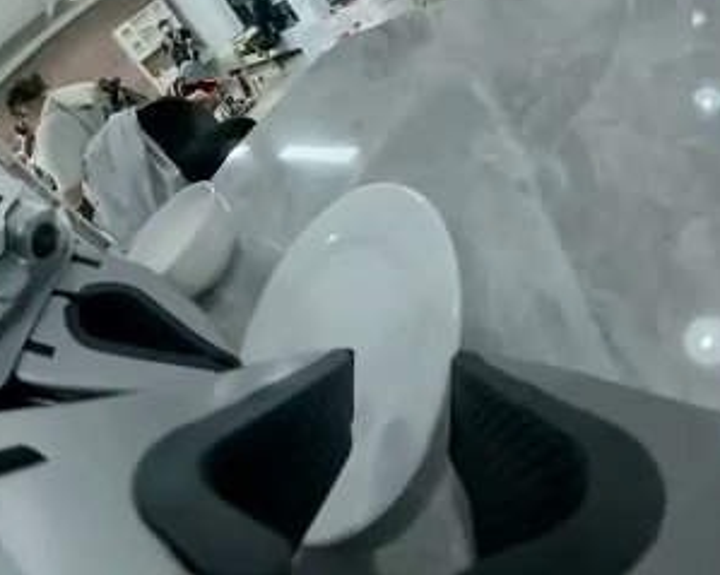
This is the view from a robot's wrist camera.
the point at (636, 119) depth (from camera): 5.8 inches
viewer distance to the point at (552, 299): 5.5 inches
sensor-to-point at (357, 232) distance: 7.2 inches
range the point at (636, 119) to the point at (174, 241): 13.2 inches
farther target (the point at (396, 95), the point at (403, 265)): The point at (396, 95)
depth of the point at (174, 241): 11.3 inches
